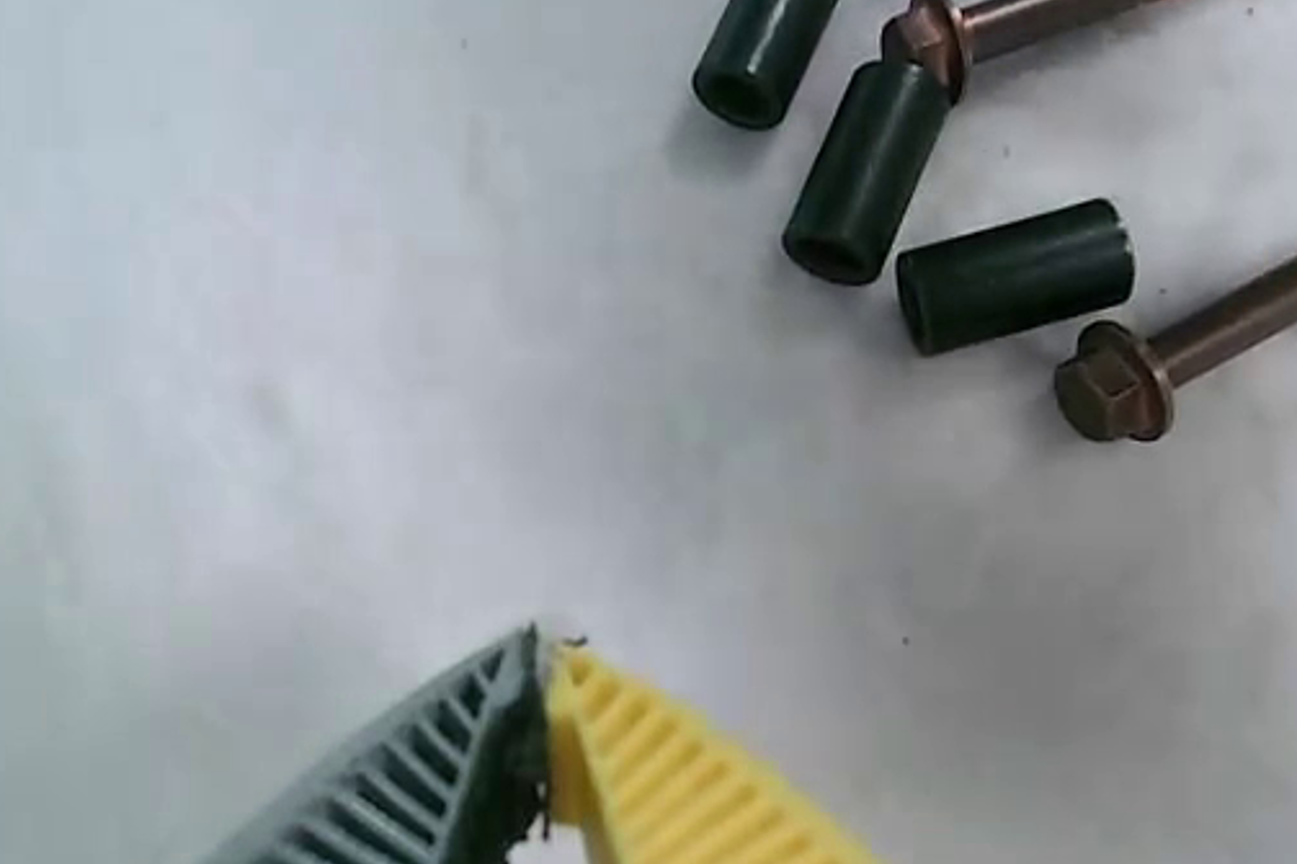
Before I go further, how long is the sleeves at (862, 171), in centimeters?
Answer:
about 3.5cm
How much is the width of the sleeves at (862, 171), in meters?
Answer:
about 0.016m
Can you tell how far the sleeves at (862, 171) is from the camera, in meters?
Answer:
about 0.179m
